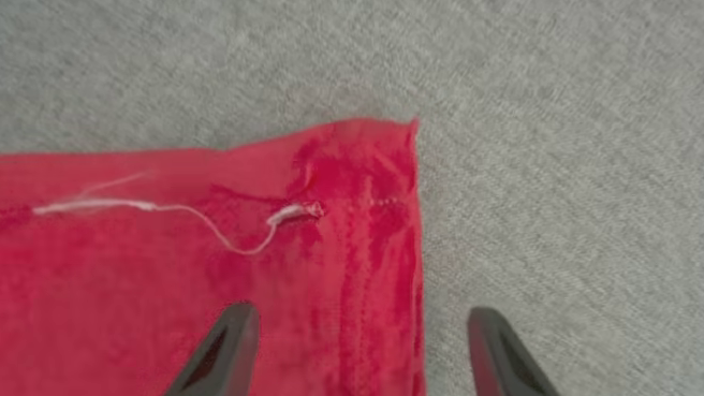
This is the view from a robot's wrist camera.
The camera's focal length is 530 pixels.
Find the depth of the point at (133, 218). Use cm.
around 12.7 cm

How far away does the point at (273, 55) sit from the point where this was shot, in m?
around 0.133 m

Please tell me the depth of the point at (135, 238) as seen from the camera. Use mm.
around 127 mm

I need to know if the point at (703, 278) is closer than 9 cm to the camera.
no

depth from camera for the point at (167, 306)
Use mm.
around 127 mm

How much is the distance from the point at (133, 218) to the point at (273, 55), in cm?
around 5.2 cm

